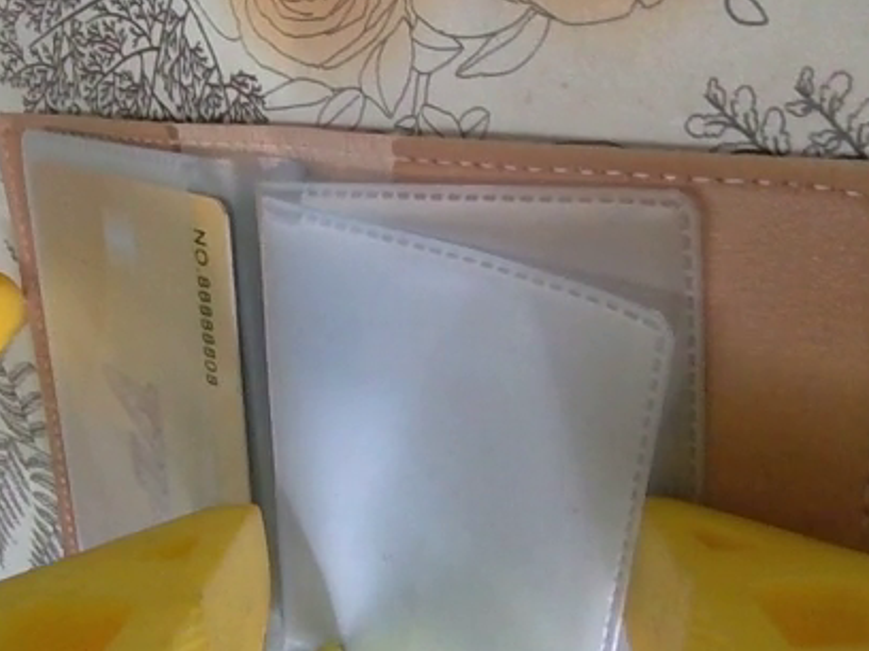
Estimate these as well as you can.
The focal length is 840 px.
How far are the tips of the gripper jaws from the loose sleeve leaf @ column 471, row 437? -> I'd put it at 1.6 cm.
